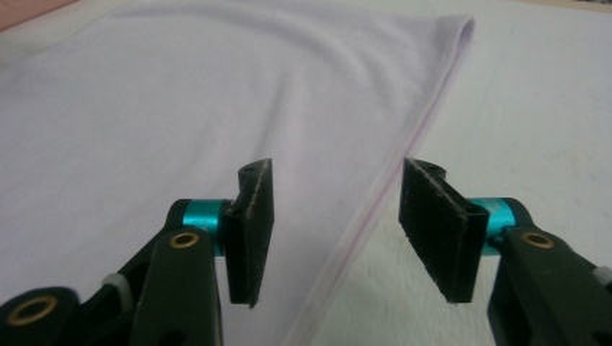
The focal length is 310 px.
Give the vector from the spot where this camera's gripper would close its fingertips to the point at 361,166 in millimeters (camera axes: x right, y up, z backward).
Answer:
(24, 10, -70)

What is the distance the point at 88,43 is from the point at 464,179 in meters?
0.372

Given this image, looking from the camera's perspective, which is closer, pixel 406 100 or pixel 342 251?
pixel 342 251

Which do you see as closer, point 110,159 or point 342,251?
point 342,251

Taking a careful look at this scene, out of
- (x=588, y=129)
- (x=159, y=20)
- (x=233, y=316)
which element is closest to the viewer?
(x=233, y=316)

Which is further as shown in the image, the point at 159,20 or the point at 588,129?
the point at 159,20

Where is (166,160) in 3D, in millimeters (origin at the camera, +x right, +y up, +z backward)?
(-88, 7, -198)

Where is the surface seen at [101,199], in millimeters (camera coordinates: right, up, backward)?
(-119, -16, -182)

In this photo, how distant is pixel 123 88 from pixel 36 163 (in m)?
0.087

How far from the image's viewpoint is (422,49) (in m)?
0.259

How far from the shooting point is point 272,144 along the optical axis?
0.200 metres

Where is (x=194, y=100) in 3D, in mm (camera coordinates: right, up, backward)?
(-85, 55, -240)

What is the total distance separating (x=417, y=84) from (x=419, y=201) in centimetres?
16.3

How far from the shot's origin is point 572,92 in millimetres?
209

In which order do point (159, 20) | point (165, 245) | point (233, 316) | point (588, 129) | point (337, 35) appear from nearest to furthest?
point (165, 245) < point (233, 316) < point (588, 129) < point (337, 35) < point (159, 20)

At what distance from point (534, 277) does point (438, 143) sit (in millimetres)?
143

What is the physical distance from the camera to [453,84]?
0.739 feet

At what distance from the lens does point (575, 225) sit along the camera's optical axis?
148 millimetres

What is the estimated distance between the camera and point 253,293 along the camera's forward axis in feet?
0.259

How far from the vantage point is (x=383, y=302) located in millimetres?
132

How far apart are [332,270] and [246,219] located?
0.081 m

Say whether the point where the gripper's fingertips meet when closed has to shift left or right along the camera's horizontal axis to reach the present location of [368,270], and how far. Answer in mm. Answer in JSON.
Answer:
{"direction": "right", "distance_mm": 20}

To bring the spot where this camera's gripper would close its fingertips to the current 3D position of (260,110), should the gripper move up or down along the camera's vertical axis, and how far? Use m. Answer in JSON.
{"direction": "up", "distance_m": 0.051}

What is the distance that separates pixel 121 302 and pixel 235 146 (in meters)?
0.144

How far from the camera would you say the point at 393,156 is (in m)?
0.185

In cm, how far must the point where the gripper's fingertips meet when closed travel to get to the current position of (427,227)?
3.7

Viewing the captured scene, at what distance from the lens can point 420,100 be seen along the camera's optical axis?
21.7 centimetres
